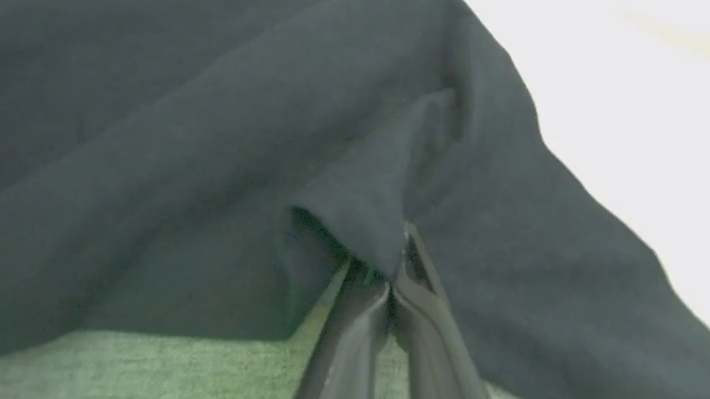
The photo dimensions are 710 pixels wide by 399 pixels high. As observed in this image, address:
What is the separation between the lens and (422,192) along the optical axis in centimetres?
11.8

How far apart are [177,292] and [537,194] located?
111 mm

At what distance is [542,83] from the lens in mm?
156

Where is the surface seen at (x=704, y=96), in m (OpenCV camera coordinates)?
(0.159, -0.047, 0.167)

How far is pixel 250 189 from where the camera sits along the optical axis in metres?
0.115

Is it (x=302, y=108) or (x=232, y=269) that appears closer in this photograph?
(x=232, y=269)

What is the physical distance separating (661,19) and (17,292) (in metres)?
0.271

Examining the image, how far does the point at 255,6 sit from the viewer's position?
0.143 meters

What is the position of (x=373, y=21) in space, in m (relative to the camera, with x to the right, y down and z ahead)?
(0.007, -0.064, 0.141)

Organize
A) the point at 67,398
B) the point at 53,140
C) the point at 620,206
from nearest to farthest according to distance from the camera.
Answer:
1. the point at 67,398
2. the point at 53,140
3. the point at 620,206

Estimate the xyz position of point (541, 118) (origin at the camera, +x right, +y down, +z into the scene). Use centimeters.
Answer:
(7.2, -3.2, 14.9)

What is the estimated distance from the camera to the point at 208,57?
0.132 m

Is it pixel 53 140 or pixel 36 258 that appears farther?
pixel 53 140

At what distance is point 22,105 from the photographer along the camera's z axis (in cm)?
11.4

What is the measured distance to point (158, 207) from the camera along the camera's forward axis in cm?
10.4

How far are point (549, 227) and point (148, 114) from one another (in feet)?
0.409

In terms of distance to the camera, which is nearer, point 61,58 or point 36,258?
point 36,258

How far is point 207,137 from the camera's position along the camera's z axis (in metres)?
0.112

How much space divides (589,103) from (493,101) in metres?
0.051

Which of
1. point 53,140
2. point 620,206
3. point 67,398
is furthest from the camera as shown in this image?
point 620,206

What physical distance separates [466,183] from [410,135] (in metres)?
0.024

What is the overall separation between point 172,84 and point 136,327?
73 millimetres

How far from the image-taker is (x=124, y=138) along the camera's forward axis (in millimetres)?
110
